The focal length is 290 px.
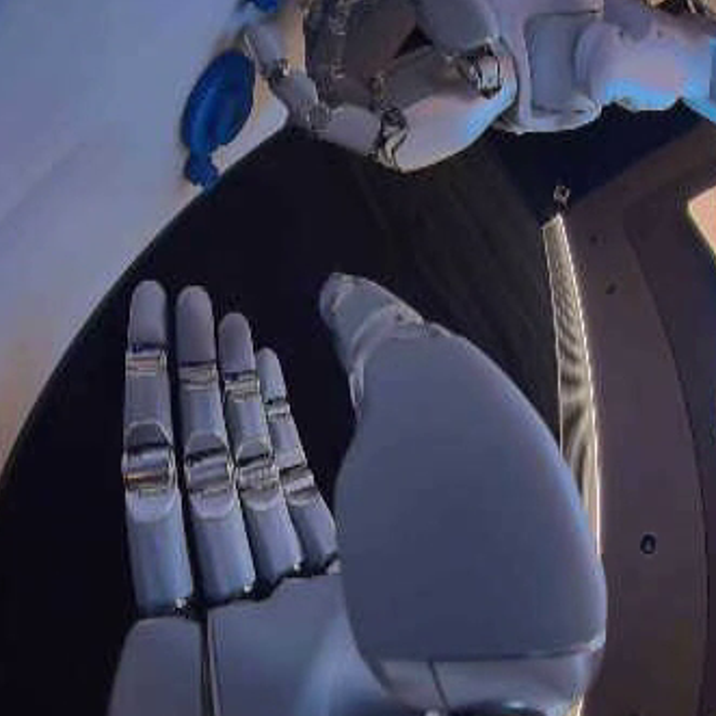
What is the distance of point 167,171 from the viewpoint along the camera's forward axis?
154mm

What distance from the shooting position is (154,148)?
0.422 ft

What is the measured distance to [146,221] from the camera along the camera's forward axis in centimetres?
16.3

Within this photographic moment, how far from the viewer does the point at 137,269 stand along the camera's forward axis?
177 millimetres
